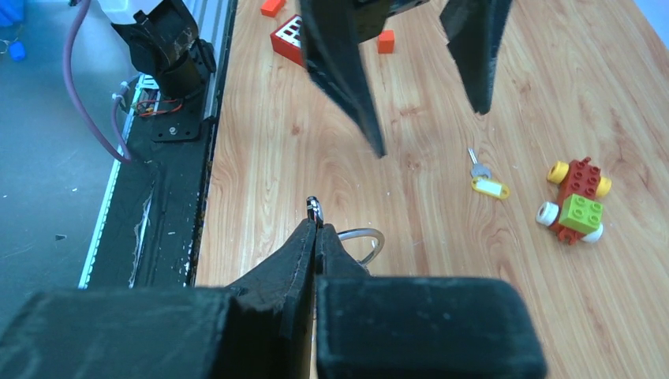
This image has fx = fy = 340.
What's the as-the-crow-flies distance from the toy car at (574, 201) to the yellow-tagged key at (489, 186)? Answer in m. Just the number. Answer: 0.091
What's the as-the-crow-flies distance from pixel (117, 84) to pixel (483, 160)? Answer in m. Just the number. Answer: 0.573
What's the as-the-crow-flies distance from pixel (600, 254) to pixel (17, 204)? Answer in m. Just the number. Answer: 0.736
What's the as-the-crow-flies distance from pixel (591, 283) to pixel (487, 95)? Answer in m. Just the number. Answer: 0.297
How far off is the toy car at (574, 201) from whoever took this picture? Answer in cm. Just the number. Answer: 36.9
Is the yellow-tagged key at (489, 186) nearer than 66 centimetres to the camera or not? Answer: yes
